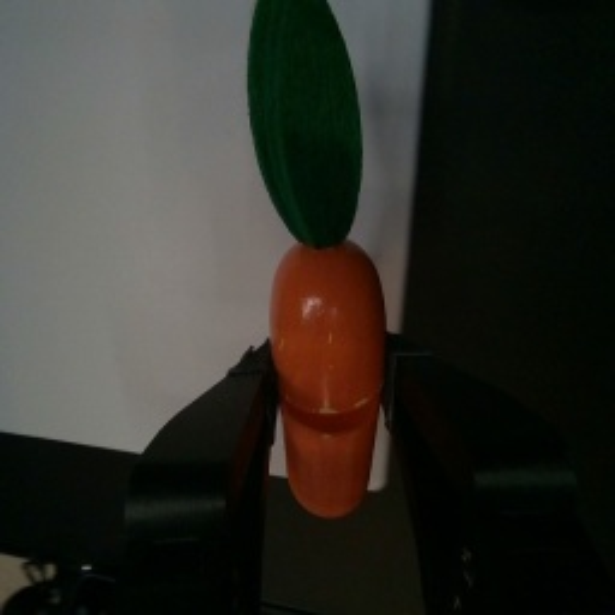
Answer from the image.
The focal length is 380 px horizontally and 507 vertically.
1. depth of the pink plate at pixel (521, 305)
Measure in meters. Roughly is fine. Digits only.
not in view
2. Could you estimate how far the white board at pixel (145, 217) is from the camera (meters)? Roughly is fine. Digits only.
0.18
